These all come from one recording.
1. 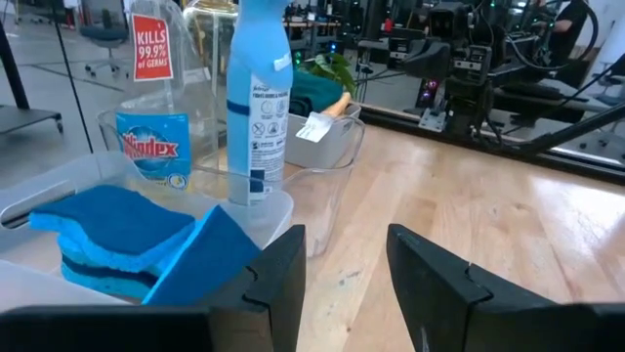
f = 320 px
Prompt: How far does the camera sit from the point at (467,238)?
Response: About 15.0 inches from the camera.

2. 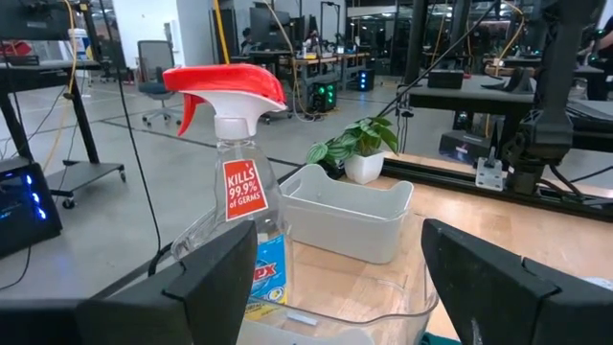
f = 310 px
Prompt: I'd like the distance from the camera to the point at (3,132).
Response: Roughly 87.6 inches.

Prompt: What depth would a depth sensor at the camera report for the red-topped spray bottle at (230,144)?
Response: It's roughly 10.1 inches from the lens.

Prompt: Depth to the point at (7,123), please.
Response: The depth is 78.5 inches.

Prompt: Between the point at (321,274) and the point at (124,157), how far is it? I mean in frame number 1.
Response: It comes to 8.3 inches.

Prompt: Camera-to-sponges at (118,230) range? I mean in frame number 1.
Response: Approximately 8.7 inches.

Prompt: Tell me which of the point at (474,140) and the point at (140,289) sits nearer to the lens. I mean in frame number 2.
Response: The point at (140,289) is the nearer one.

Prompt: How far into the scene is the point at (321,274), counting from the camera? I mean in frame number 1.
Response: About 12.0 inches.

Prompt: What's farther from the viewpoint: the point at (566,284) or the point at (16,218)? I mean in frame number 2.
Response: The point at (16,218) is further.

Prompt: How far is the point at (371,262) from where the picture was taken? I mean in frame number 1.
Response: Depth: 12.9 inches.

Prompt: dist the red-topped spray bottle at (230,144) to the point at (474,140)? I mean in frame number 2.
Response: 138.4 inches

